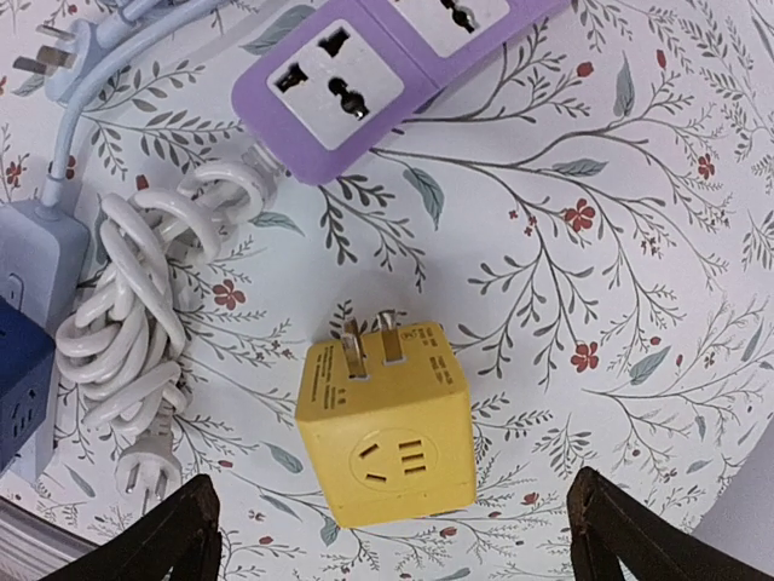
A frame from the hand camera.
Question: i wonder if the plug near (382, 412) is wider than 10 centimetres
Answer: no

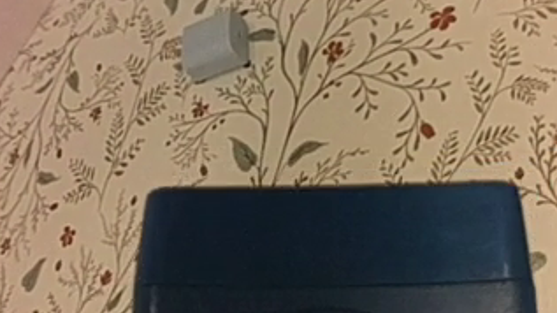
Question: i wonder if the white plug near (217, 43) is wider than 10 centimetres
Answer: no

